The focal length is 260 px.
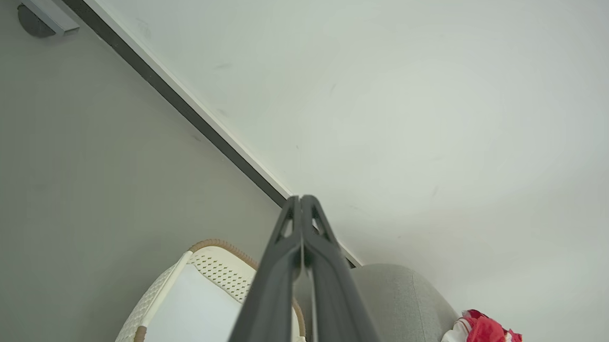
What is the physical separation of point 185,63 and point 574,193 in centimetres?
111.2

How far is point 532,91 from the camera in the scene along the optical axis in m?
0.58

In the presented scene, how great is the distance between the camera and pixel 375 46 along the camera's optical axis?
571 mm

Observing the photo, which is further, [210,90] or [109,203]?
[210,90]

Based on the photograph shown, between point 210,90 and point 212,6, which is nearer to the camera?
point 212,6

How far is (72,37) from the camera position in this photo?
55.4cm

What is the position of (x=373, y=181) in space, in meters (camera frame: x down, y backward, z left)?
(0.031, -0.776, -0.207)

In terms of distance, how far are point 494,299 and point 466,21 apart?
1.09 meters

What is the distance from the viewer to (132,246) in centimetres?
46.1

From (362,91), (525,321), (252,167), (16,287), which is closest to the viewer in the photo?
(16,287)

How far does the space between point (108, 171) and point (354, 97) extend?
1.849ft

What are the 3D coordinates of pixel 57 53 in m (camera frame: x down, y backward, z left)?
(-0.253, -0.514, 0.524)

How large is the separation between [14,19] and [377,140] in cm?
83.9

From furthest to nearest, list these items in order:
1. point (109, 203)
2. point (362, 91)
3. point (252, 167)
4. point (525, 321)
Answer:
1. point (525, 321)
2. point (252, 167)
3. point (362, 91)
4. point (109, 203)

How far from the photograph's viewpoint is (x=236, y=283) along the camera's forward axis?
1.662 feet

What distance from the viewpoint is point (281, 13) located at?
554 mm

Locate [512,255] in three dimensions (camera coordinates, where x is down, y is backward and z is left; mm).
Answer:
(294, -881, -723)

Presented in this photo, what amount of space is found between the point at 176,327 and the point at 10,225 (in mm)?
292

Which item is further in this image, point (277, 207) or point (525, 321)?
point (525, 321)

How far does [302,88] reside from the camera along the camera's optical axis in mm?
642

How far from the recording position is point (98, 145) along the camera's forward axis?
0.50 meters

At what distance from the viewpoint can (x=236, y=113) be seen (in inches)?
27.67

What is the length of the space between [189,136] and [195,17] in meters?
0.29
